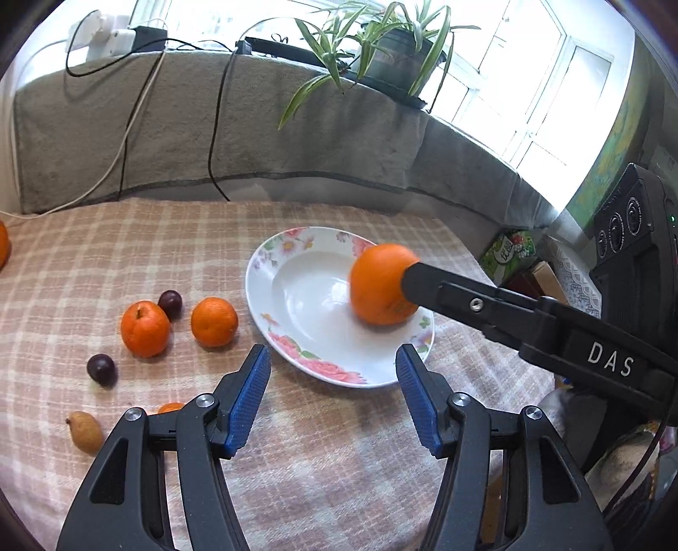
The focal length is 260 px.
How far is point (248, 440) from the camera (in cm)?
14.2
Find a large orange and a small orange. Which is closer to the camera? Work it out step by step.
Large orange: pixel (377, 301), depth ≈ 20.2 cm
Small orange: pixel (212, 318), depth ≈ 17.1 cm
Compare the depths: 17.1 < 20.2
Answer: small orange
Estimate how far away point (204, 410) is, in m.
0.068
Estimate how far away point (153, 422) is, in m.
0.062
